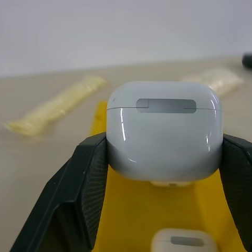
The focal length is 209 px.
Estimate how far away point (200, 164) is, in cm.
8.4
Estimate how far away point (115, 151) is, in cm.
8.7
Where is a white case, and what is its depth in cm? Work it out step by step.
Pixel: (165, 130)
Edge pixels: (106, 132), (222, 132)
Span in the image = 222 - 106 = 116 px
True span ≈ 5.0 cm
Depth = focal length * true span / span in the image = 209 * 5.0 / 116 = 9.0 cm
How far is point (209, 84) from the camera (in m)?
0.381
